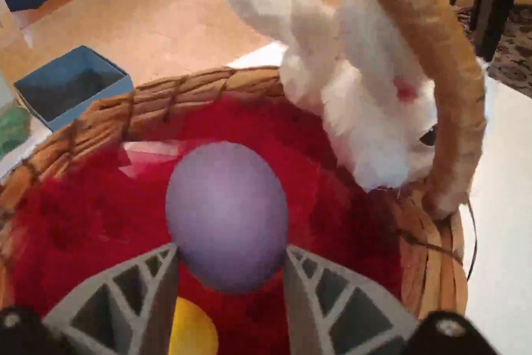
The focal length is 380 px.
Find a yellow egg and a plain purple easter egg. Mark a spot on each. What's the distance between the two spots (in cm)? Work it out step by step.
Yellow egg: at (190, 347), depth ≈ 13.0 cm
Plain purple easter egg: at (227, 218), depth ≈ 11.7 cm
Difference across the image ≈ 5.1 cm
Depth difference = 13.0 - 11.7 = 1.3 cm
Straight-line distance = sqrt(difference across the image^2 + depth difference^2) = sqrt(5.1^2 + 1.3^2) = 5.3 cm
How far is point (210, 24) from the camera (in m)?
2.198
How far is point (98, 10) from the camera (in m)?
2.600
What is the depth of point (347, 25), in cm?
10.5
